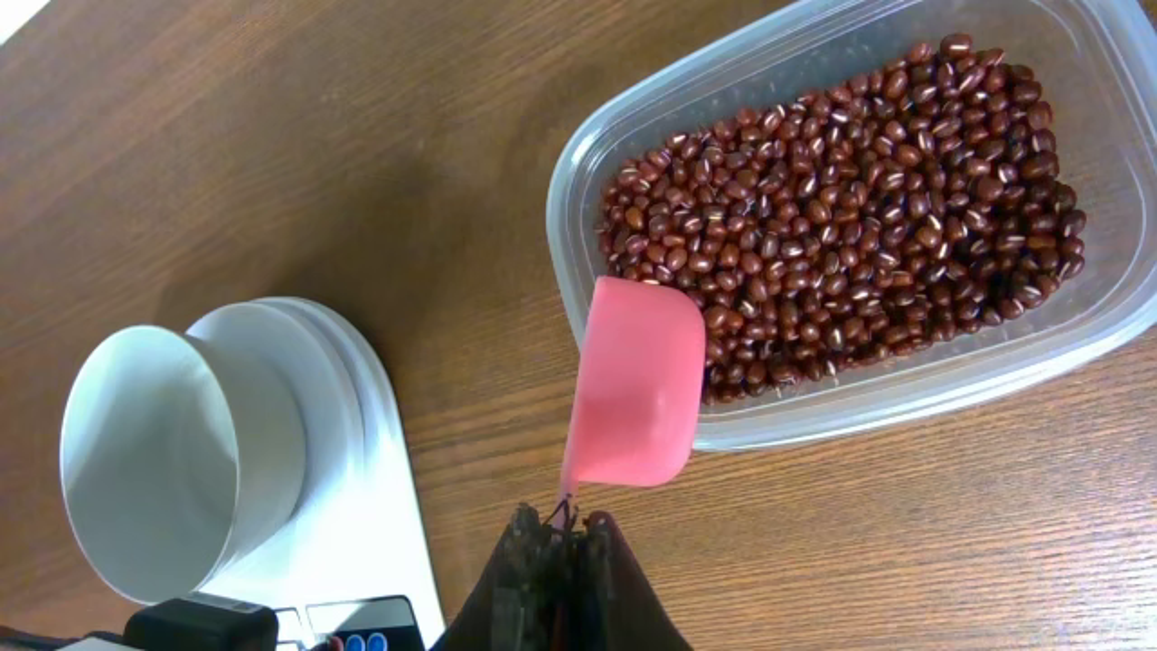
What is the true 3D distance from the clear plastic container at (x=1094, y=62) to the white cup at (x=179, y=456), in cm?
Approx. 39.4cm.

